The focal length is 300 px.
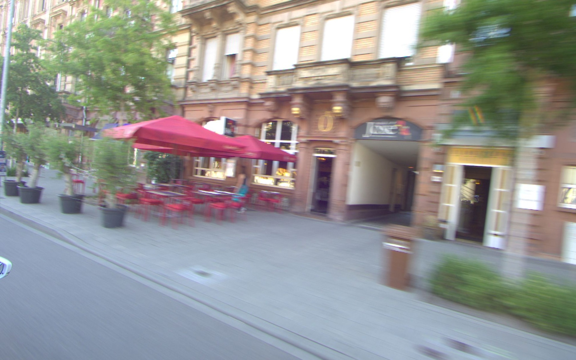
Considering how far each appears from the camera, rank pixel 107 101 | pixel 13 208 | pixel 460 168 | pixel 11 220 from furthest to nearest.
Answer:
pixel 107 101, pixel 460 168, pixel 13 208, pixel 11 220

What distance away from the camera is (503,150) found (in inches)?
349

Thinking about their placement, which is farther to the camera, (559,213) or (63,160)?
(559,213)

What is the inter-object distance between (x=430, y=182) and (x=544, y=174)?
282cm

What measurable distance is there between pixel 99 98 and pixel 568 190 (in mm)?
15086

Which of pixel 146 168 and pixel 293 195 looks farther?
pixel 146 168

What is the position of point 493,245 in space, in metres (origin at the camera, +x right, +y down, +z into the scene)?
(6.18, 1.68, 8.93)

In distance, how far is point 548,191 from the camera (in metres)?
8.12

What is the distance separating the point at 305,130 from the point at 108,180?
7.43 metres

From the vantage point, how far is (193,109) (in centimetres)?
1495

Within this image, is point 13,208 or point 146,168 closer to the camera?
point 13,208

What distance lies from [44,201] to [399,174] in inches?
707

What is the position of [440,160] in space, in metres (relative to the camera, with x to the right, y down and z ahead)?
(4.79, -0.85, 9.38)

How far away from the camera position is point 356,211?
12596 millimetres

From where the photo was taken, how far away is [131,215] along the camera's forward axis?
7.94 m

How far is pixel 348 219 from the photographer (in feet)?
38.4

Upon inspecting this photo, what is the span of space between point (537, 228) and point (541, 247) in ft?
1.66

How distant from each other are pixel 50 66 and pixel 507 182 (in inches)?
556

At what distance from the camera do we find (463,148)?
30.8ft

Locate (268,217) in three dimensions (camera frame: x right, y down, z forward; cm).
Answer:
(-72, 98, 1040)

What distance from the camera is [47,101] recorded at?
14868 millimetres

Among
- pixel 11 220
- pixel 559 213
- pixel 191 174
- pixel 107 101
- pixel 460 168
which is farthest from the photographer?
pixel 191 174

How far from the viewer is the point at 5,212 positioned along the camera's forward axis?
23.2 ft
